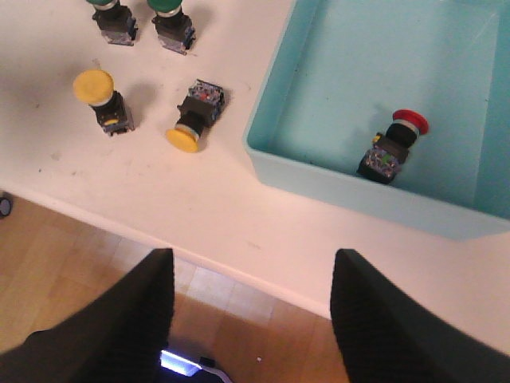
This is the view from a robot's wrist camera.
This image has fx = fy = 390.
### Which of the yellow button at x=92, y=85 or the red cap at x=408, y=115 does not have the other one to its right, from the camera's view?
The red cap

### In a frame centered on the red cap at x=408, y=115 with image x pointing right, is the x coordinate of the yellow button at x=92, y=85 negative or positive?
Negative

